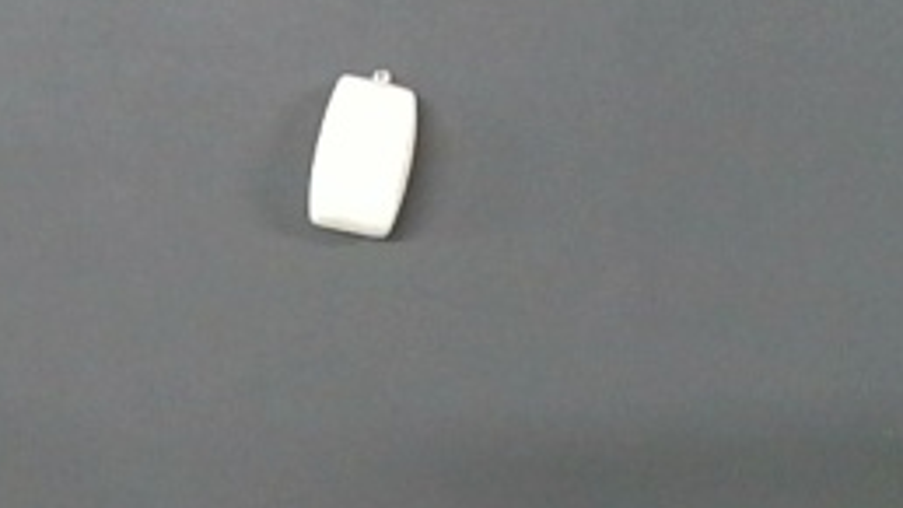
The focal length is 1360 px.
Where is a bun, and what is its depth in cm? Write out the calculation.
Location: (365, 155)
Opposite edges: (348, 231), (381, 70)
Size in the image = √((381 − 348)² + (231 − 70)²) = 164 px
True size ≈ 6.7 cm
Distance = focal length × true size / size in the image = 1360 × 6.7 / 164 = 55.6 cm
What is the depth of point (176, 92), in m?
0.570
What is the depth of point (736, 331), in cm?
57.4
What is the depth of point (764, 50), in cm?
56.0
